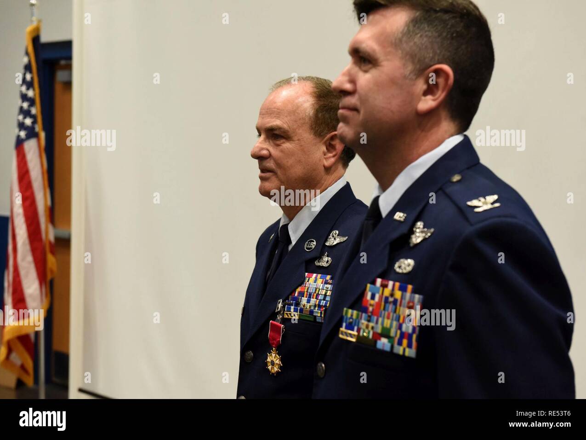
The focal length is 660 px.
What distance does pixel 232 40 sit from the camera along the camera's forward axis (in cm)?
287

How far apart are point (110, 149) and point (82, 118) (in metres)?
0.31

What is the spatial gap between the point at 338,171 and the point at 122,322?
83.8 inches

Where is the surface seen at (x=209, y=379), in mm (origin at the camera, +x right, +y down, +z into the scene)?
(-378, 725, 2991)

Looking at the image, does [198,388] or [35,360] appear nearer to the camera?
[198,388]

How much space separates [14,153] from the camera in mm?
4037

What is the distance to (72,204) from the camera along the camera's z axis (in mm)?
3684

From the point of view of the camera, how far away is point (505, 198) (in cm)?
104

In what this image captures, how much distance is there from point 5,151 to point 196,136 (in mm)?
2184

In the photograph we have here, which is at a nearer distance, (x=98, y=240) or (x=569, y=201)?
(x=569, y=201)

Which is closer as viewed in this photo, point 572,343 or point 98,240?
point 572,343

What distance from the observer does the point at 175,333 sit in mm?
3174

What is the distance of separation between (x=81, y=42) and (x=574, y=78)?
8.75 feet

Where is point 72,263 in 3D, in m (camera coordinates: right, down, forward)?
(-1.26, 0.25, 3.76)

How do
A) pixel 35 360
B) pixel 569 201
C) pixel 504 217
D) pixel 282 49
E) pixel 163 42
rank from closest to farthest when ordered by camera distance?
pixel 504 217 < pixel 569 201 < pixel 282 49 < pixel 163 42 < pixel 35 360

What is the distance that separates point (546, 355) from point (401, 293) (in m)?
0.23

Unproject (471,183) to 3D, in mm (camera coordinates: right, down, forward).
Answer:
(295, -60, 1090)

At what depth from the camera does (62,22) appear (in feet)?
13.7

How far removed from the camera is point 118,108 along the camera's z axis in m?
3.45

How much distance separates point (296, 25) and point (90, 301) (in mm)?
1993

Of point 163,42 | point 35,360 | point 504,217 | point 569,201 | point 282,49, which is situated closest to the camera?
point 504,217

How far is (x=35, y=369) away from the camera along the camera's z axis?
4.60 metres

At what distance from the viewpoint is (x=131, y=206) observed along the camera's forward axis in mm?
3397
